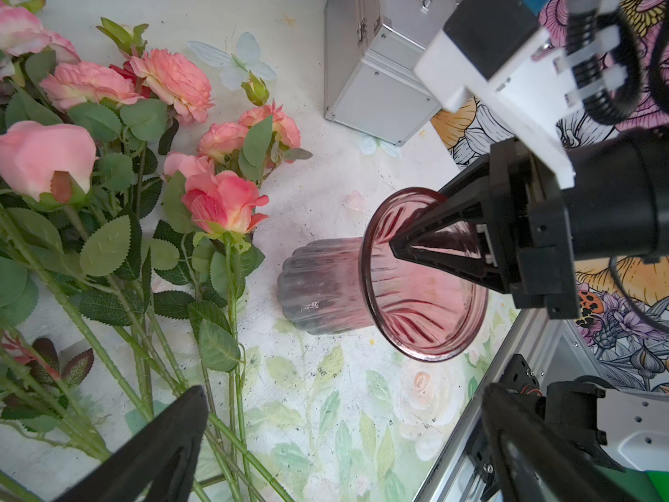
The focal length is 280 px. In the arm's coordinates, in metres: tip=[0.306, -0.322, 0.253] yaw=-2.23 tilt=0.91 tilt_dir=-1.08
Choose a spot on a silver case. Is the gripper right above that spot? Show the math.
Silver case: at (377, 34)
Spot straight below the gripper: (242, 366)
Error right in the image ≈ 0.094 m
Error up in the image ≈ 0.350 m
Image right, in the arm's axes = (cos(yaw), sin(yaw)) = (cos(-2.23), sin(-2.23)) = (-0.612, -0.790)
Image up, in the arm's axes = (-sin(yaw), cos(yaw)) = (0.790, -0.612)
Move = error right × image right + error up × image up = 0.094 × (-0.612, -0.790) + 0.350 × (0.790, -0.612) = (0.219, -0.288) m
New position = tip + move = (0.306, -0.322) + (0.219, -0.288) = (0.525, -0.610) m
Distance to move = √(0.219² + (-0.288)²) = 0.362 m
Lined up (within 0.02 m)? 0.362 ≥ 0.02, so no
